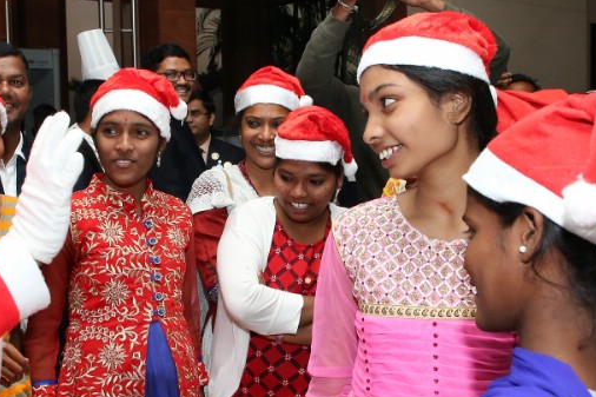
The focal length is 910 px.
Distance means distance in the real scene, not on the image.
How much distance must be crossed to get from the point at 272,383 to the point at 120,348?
46 cm

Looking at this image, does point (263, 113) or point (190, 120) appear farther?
point (190, 120)

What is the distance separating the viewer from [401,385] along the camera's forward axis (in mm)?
1499

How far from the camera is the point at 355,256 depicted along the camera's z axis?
5.28 ft

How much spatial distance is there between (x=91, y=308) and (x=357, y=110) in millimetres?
1535

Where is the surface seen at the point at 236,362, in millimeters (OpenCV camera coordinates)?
(-171, 456, 2523)

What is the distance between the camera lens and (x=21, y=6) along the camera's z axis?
221 inches

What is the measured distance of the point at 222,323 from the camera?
2588mm

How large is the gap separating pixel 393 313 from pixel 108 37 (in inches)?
176

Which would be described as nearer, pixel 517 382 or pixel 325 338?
pixel 517 382

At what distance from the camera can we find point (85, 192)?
2.41 meters

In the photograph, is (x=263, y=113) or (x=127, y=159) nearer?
(x=127, y=159)

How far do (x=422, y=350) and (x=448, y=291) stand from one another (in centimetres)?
11

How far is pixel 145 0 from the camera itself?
20.1 ft

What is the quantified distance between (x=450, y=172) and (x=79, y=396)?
1178mm

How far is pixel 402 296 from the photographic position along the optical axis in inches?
60.3

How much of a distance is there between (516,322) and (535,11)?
7.76m

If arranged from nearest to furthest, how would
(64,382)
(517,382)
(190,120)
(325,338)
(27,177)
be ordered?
(517,382)
(27,177)
(325,338)
(64,382)
(190,120)

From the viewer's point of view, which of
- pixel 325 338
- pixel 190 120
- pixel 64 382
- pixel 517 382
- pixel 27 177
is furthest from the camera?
pixel 190 120

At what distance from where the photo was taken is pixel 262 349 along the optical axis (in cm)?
251

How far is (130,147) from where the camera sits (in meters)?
2.44

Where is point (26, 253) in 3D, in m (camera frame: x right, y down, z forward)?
(-0.36, 0.07, 1.22)

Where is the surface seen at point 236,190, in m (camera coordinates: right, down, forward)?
(-0.20, -0.03, 3.04)
